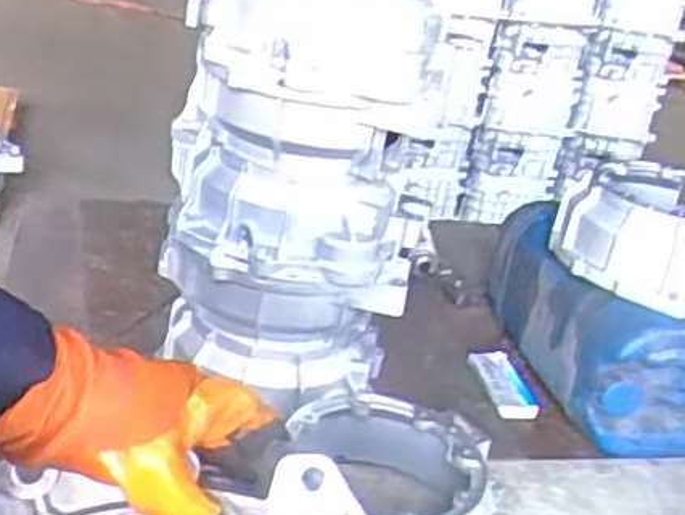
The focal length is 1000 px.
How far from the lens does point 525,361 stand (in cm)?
160.0

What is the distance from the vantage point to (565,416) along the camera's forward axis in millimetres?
1519

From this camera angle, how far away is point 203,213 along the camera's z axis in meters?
1.31

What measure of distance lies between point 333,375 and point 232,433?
36.47 inches

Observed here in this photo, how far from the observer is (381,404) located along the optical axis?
1.28 metres

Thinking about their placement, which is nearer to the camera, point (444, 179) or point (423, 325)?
point (423, 325)

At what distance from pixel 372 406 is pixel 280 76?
434 millimetres

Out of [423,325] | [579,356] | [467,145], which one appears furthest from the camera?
[467,145]

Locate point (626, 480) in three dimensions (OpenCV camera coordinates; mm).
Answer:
(382, 300, 1373)

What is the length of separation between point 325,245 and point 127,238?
0.76 meters

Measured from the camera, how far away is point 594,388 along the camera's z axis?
1428 mm

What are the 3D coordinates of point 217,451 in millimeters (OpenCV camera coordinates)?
(-64, 99, 510)

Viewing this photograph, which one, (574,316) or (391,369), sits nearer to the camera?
(574,316)

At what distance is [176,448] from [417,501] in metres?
0.89

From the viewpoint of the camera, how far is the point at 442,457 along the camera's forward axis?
126.9 centimetres

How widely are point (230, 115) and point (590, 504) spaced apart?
69.0 cm

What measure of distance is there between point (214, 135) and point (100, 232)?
0.69 metres

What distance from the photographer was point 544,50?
2.45m

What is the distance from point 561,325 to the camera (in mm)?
1481

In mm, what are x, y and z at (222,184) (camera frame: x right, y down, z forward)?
(-158, -96, 1300)

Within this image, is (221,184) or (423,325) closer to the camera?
(221,184)

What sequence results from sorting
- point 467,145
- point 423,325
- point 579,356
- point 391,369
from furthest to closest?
point 467,145 → point 423,325 → point 391,369 → point 579,356

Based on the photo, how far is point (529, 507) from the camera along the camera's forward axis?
1.31 meters
